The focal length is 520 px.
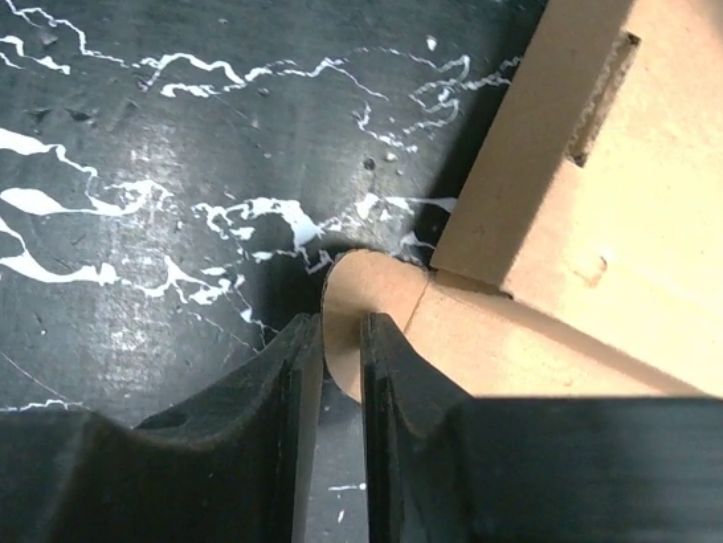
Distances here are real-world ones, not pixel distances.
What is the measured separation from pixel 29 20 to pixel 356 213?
101mm

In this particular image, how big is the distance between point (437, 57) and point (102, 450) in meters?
0.15

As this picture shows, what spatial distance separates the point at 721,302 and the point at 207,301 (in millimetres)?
133

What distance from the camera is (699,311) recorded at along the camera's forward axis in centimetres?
11.8

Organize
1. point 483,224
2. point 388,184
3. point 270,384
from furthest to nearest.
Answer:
point 388,184 > point 483,224 > point 270,384

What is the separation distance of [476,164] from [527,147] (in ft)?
0.10

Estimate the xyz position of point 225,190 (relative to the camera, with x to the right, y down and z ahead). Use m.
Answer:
(-0.039, -0.023, 0.150)

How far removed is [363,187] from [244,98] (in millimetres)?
42

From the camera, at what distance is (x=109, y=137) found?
0.14 m

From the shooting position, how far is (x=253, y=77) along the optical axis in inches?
5.76

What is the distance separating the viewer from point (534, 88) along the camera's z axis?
0.14 m

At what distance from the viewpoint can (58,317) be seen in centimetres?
14.7

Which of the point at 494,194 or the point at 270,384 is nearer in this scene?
the point at 270,384

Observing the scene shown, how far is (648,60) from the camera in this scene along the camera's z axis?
0.354 feet

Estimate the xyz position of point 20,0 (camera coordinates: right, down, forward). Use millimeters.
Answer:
(-89, -70, 134)

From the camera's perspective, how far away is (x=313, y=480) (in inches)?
6.57

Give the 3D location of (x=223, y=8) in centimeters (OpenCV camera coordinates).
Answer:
(-3.8, -7.3, 14.2)

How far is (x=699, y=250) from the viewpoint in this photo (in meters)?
0.12

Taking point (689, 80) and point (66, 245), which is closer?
point (689, 80)

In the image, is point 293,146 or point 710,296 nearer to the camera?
point 710,296

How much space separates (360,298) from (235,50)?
79mm

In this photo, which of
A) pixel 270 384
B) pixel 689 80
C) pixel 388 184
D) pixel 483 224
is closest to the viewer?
pixel 270 384

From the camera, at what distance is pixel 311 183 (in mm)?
153
